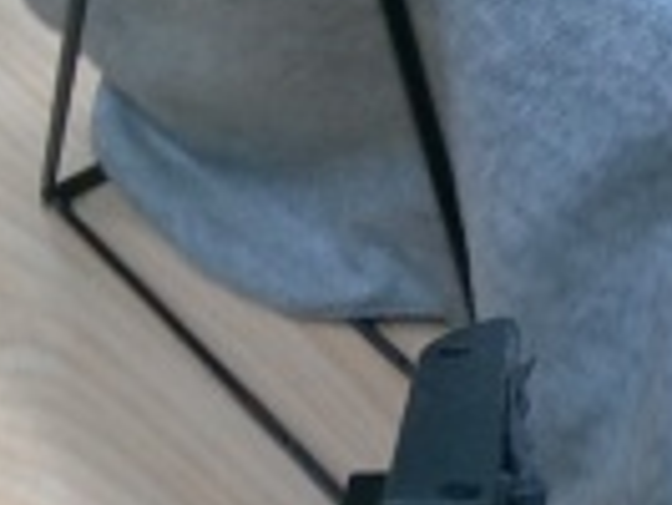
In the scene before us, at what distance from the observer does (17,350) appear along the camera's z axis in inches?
10.31

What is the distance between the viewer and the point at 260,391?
0.25m

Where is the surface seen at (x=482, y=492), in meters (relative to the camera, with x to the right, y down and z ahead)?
(0.010, 0.016, 0.073)

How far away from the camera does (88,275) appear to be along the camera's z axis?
27.5 cm

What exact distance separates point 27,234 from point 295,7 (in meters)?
0.10

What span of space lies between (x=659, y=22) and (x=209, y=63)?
0.376 feet

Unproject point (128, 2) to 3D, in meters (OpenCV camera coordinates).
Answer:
(-0.041, -0.051, 0.243)

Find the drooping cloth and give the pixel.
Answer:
[664,108]

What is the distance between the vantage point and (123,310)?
10.55 inches

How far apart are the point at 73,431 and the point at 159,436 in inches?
0.71

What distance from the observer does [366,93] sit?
228 millimetres

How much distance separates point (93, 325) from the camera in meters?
0.27

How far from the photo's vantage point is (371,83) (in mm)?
226

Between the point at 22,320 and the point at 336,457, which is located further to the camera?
the point at 22,320

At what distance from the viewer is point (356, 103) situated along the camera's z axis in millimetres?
232

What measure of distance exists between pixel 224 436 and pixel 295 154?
2.55 inches
